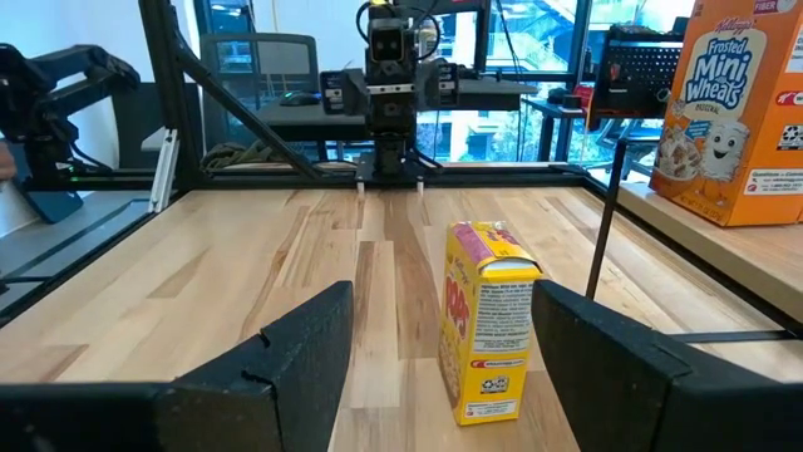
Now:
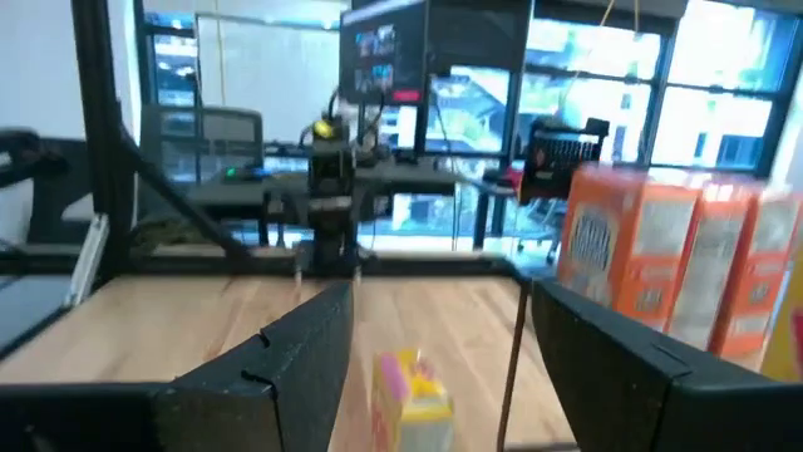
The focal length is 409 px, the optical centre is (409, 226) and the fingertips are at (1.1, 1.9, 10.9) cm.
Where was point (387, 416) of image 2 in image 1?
[464, 282]
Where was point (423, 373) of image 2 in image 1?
[504, 240]
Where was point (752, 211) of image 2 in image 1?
out of view
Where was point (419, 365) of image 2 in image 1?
[499, 233]
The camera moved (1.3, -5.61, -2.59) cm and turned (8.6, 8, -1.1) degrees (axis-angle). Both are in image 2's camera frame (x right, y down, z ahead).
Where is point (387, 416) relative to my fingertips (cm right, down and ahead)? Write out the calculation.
Same point in image 1: (464, 282)
Lens distortion: small
Without the rotation = (464, 282) rotated by (-8.6, -8, 1.1) degrees = (406, 346)
Parallax in y = 346 - 416 = -70 px
Pixels from centre = 346 - 226 = 120 px
Depth = (focal length · move down - pixels from centre · move ahead) / parallax = (409 · (-5.61) - 120 · (-2.59)) / (-70) = (-2294.49 - (-310.8)) / (-70) = -1983.69 / (-70) = 28.3 cm
Right of the camera = (x - centre x) · depth / focal length = (387 - 409) · 28.3 / 409 = -1.5 cm
Down from the camera = (y - centre y) · depth / focal length = (416 - 226) · 28.3 / 409 = 13.1 cm
Offset = (right, down, depth) - fingertips = (-1.5, 13.1, 28.3) - (1.1, 1.9, 10.9) = (-2.6, 11.2, 17.4) cm
Would closing now pinch that exact spot? no
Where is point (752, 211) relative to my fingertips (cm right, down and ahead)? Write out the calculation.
Same point in image 1: out of view, so can't triangulate
Depth ≈ 26.1 cm
Right of the camera ≈ 22.2 cm
Down from the camera ≈ -1.0 cm
Offset = (right, down, depth) - fingertips = (22.2, -1.0, 26.1) - (1.1, 1.9, 10.9) = (21.1, -2.9, 15.2) cm
Would closing now pinch that exact spot? no
